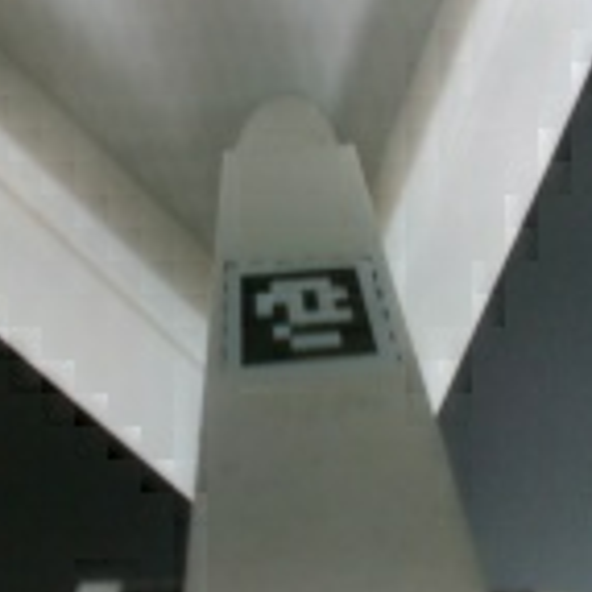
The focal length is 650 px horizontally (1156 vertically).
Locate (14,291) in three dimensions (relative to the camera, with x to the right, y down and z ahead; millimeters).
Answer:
(-68, -1, 156)

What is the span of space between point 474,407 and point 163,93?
0.106 metres

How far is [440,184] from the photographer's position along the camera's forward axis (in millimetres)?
155

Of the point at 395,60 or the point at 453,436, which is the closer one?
the point at 395,60

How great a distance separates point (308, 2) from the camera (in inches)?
6.70

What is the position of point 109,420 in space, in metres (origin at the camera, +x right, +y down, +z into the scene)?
(-0.047, 0.018, 0.165)

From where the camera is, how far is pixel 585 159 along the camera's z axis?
18.4 cm

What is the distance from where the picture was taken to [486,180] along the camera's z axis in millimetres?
155

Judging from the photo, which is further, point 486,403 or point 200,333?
point 486,403

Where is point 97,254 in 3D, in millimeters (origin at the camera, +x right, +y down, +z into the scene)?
(-48, -6, 157)

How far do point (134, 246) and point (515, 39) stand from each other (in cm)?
9.3

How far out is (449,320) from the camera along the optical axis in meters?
0.163

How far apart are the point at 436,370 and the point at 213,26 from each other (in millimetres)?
76

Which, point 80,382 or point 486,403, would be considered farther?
point 486,403

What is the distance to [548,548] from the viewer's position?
21.2 centimetres

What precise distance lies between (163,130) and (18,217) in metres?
0.040

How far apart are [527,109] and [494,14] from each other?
0.015m

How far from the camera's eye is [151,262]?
0.161 metres

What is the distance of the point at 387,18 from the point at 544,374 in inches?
3.11

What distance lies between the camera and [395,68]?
17.4 centimetres

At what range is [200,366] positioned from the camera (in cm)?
16.3
